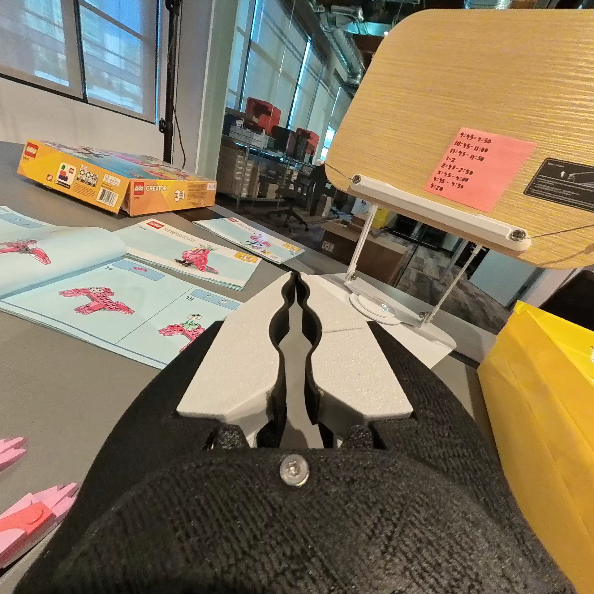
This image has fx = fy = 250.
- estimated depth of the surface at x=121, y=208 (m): 0.428
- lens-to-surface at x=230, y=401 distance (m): 0.067
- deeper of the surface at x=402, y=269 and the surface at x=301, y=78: surface at x=301, y=78
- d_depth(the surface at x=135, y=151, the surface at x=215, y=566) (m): 2.788
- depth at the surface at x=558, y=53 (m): 0.253
